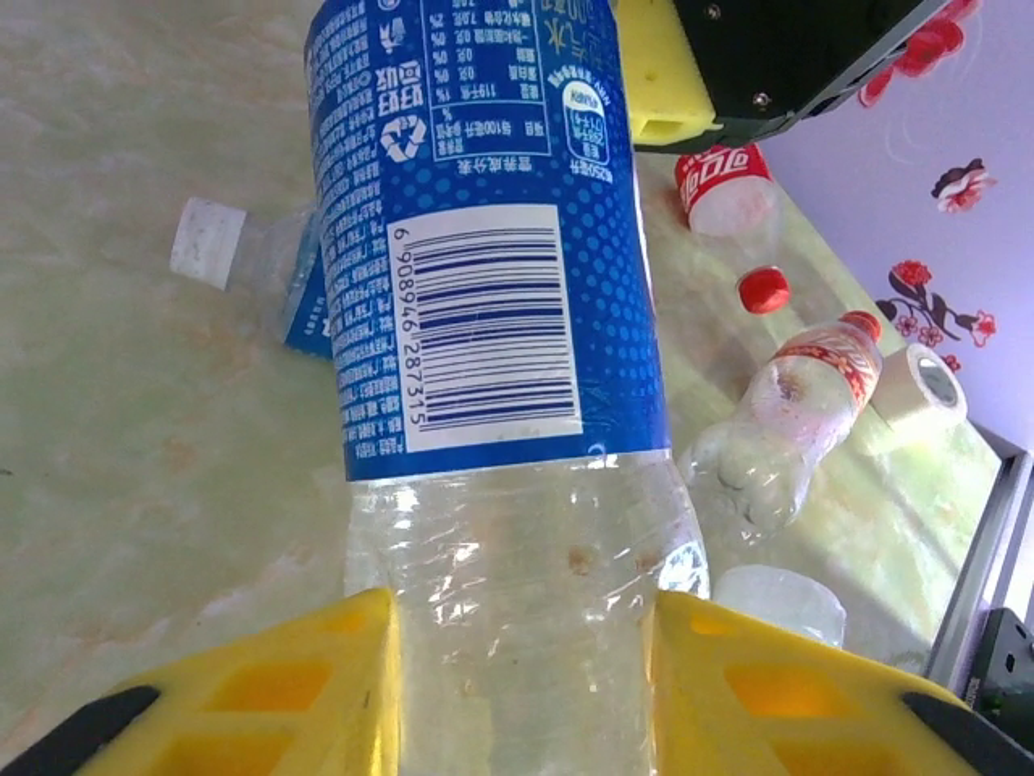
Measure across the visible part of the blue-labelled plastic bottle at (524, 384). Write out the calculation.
True size ≈ 4.8 cm
Edge pixels: (342, 399), (659, 373)
Size in the image = √((659 − 342)² + (399 − 373)²) = 318 px
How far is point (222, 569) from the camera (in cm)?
22.0
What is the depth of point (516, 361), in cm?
8.5
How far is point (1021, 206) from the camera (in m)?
0.519
